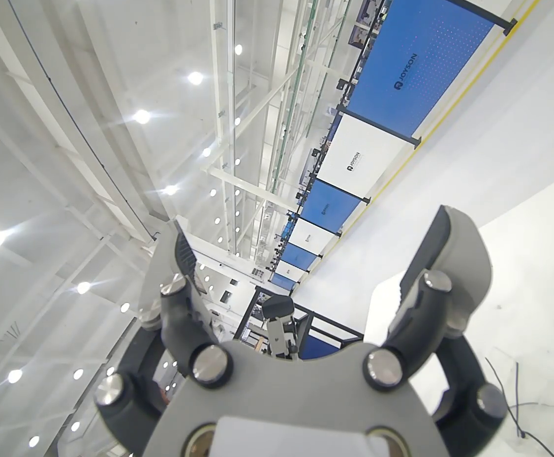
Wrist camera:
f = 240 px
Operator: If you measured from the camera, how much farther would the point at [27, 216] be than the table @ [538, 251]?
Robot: Around 2.515 meters
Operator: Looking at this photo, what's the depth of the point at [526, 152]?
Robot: Around 1.300 meters
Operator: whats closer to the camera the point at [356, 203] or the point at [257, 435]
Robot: The point at [257, 435]
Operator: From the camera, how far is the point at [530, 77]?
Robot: Around 1.431 meters
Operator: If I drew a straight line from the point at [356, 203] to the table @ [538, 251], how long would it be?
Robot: Around 3.983 meters
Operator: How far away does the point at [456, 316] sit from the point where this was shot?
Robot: Around 0.072 meters
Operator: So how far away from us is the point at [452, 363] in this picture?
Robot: Around 0.075 meters
